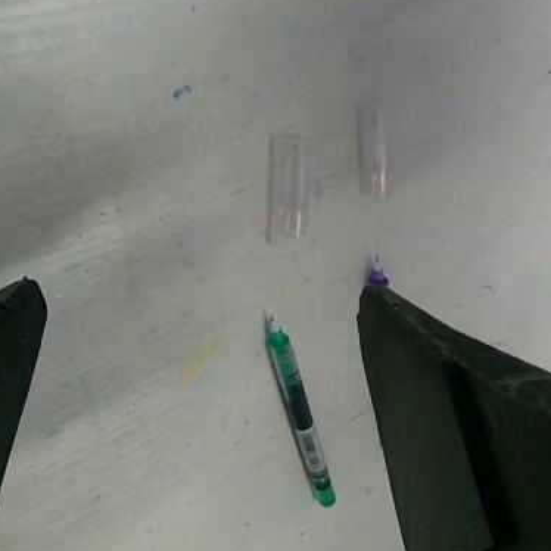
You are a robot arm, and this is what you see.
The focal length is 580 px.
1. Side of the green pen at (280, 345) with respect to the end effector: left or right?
The green pen? right.
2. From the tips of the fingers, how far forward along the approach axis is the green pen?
3.7 cm from the fingertips.
